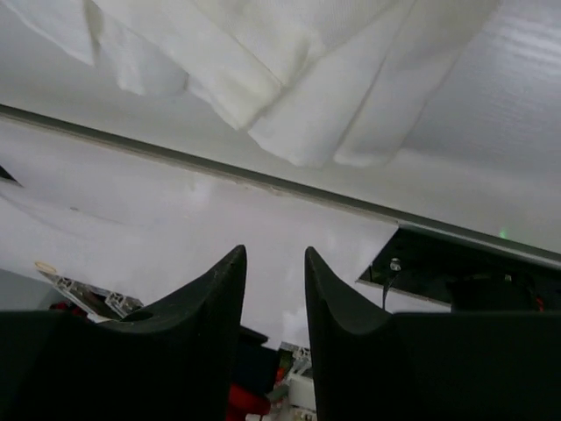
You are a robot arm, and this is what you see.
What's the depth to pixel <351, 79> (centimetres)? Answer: 18.9 centimetres.
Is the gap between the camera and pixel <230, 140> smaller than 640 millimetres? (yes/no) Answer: Yes.
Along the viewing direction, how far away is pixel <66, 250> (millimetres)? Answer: 555 millimetres.
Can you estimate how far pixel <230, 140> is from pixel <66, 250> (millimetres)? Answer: 453 millimetres.
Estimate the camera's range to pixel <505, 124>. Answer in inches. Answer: 7.5 inches.
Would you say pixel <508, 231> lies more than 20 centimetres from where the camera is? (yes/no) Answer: Yes.
